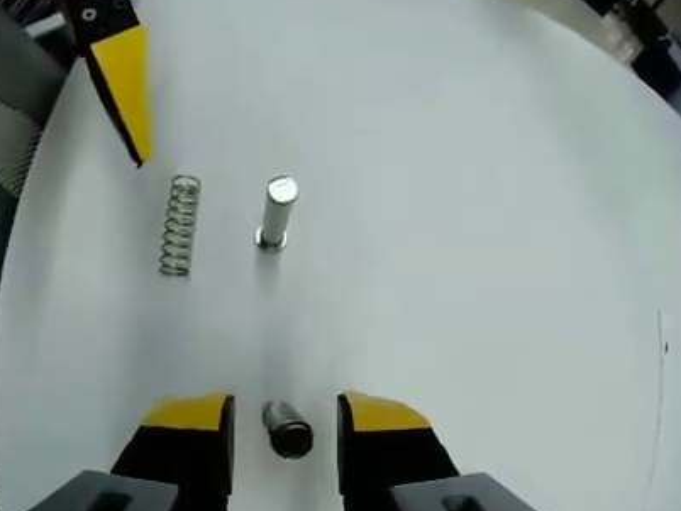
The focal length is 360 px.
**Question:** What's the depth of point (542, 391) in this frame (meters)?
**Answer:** Roughly 0.209 meters from the viewpoint.

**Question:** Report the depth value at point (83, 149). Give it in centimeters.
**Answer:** Estimated at 17.4 centimeters.

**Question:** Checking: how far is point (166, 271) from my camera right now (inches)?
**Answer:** Approximately 6.6 inches.

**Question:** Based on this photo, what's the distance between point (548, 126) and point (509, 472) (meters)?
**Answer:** The distance is about 0.300 meters.

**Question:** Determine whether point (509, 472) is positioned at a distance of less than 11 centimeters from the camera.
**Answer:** no

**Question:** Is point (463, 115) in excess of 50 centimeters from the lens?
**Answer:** no

